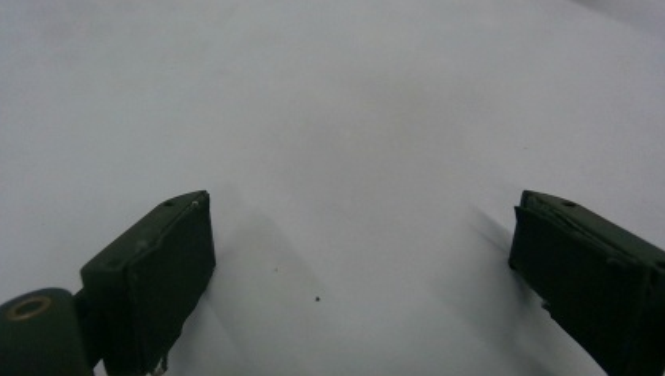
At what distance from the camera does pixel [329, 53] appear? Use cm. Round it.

14 cm.

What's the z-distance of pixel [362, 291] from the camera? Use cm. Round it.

10 cm.

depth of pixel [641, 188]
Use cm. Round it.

11 cm.

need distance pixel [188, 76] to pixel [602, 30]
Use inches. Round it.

7 in.

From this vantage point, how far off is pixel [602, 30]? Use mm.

142 mm.

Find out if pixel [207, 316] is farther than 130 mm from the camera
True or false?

False.

